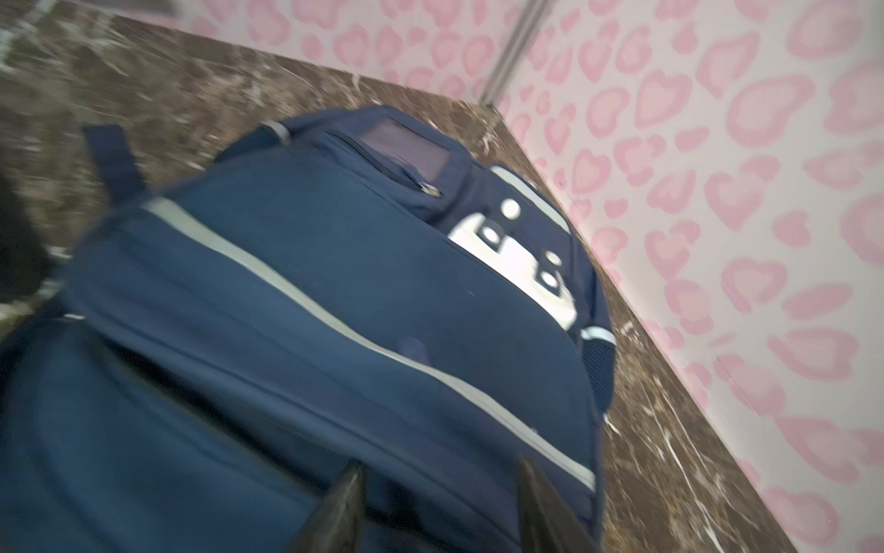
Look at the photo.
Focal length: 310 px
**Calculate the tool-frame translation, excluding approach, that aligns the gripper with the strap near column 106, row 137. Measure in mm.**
282mm to the left, 69mm up

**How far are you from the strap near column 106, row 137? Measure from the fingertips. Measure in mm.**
370mm

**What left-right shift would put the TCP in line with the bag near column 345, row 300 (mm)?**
46mm to the left

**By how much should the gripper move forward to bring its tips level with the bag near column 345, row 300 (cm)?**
7.5cm

